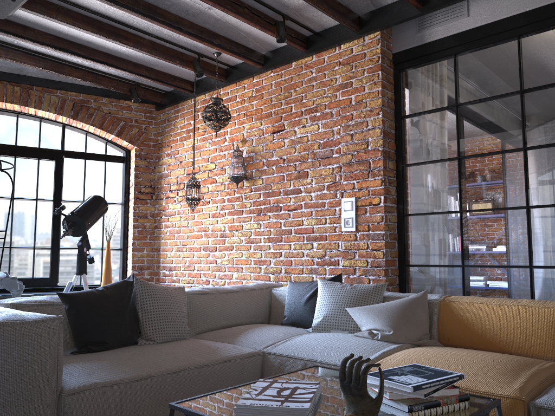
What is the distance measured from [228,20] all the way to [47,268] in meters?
40.0

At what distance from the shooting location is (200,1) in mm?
3493

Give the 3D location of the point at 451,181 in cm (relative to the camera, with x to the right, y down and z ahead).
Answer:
(122, -21, 337)

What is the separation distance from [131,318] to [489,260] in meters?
2.27

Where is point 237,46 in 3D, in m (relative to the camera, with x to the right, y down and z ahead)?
(-0.35, -1.42, 4.14)

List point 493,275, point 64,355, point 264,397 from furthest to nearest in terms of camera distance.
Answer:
point 493,275, point 64,355, point 264,397

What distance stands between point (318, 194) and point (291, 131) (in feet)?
2.08

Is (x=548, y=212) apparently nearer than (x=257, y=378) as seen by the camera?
No

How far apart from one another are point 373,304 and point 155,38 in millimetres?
2841

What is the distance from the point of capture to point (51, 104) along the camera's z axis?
5.02m

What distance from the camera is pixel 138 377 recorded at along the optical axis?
2081 mm

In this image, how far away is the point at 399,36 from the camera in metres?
3.70

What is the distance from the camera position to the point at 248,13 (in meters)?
3.53

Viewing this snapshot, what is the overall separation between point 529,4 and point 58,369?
3.36m

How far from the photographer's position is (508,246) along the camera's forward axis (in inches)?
122

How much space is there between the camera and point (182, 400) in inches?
61.2

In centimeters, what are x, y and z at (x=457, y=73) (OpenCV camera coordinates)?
(127, -98, 340)

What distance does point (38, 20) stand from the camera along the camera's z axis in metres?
3.78

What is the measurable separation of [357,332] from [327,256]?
1.12 m

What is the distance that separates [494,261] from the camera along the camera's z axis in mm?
3138

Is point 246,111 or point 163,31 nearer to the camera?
point 163,31

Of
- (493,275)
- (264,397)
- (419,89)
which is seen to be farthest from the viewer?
(419,89)
